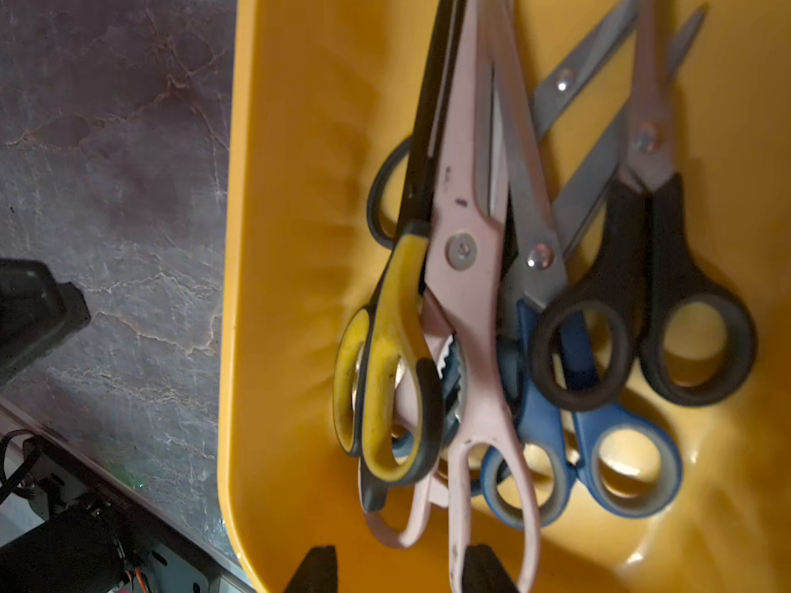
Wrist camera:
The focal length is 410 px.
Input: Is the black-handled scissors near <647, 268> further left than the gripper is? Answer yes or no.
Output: No.
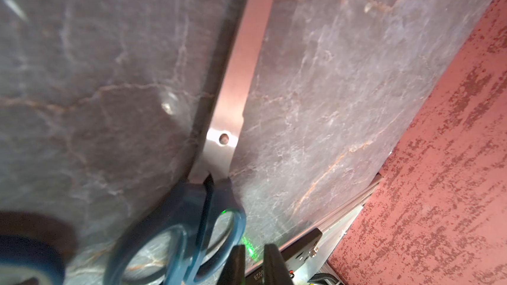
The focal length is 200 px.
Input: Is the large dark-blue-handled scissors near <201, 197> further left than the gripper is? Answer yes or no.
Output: Yes.
